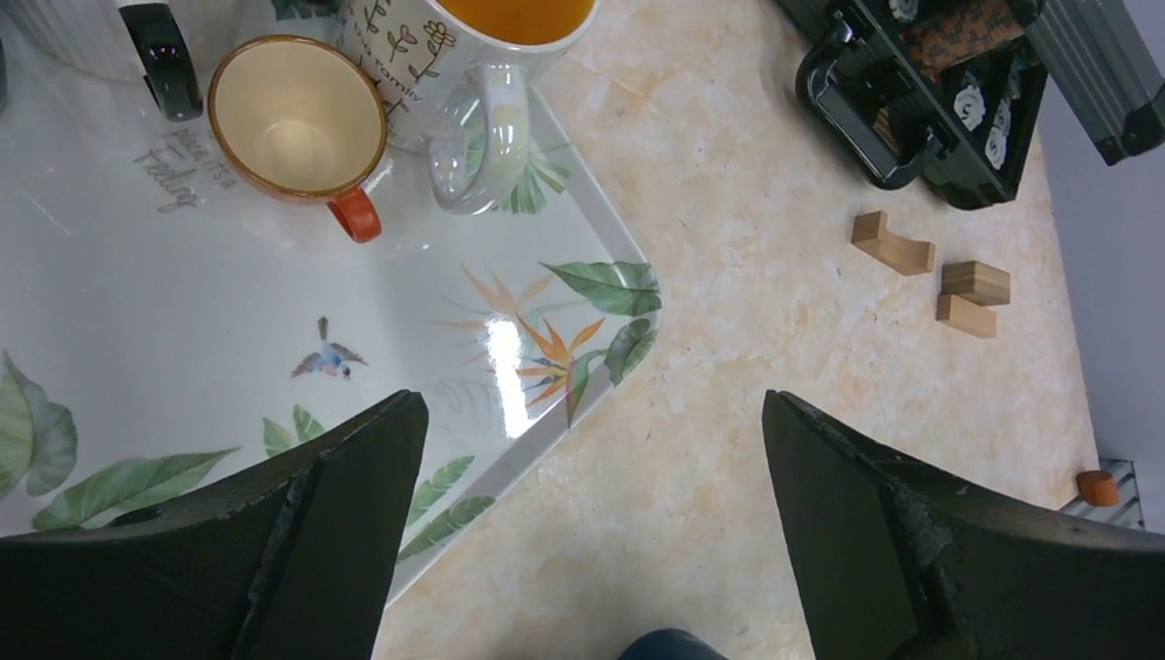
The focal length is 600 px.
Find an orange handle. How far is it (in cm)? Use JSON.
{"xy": [353, 209], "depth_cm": 24.7}
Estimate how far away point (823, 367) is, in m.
0.46
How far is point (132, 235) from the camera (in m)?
0.25
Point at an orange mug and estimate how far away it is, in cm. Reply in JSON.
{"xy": [293, 103], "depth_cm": 26.9}
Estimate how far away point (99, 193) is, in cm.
24.6
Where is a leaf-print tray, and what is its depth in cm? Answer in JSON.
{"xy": [212, 329], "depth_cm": 26.3}
